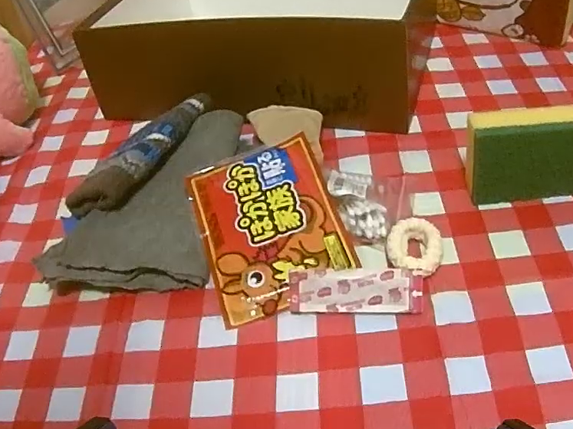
<question>A guess about which side of the green-yellow sponge the knitted sock @ (139, 163) is on turned out correct. Which side was guessed, right or left?
A) right
B) left</question>
<answer>B</answer>
<question>Looking at a transparency of this image from the side where it reads correctly, is the white scrunchie to the right or left?
A) right
B) left</question>
<answer>A</answer>
<question>In the camera view, does sliding the green-yellow sponge away from the small pink packet @ (357, 291) mean moving it left or right?
A) left
B) right</question>
<answer>B</answer>
<question>If a box is put right beside the knitted sock @ (139, 163) on its right-hand side in the picture, is it horizontally closer to the white scrunchie than the knitted sock @ (139, 163) is?
A) yes
B) no</question>
<answer>A</answer>
<question>With pixel rows counted downward from the top edge, which has the larger row number, the green-yellow sponge or the white scrunchie?
A) the white scrunchie
B) the green-yellow sponge</question>
<answer>A</answer>
